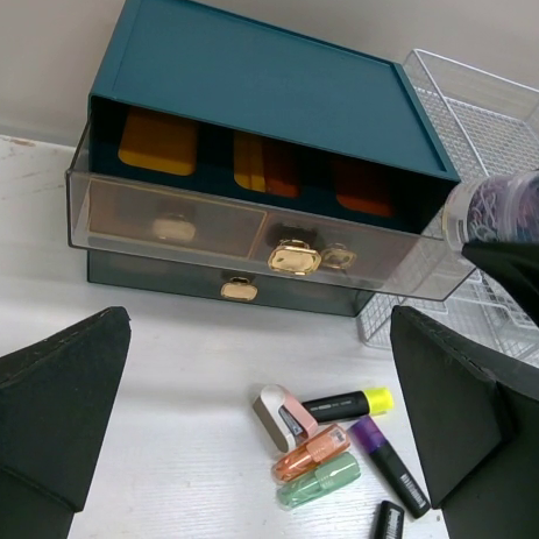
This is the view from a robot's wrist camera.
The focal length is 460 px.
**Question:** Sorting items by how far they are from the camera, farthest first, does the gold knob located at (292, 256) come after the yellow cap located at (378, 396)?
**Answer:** Yes.

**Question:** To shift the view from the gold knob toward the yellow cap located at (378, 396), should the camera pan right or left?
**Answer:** Right.

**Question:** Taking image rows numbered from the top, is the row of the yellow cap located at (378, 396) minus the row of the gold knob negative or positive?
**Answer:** Positive.

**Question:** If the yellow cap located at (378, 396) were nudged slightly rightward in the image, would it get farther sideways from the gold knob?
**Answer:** Yes.

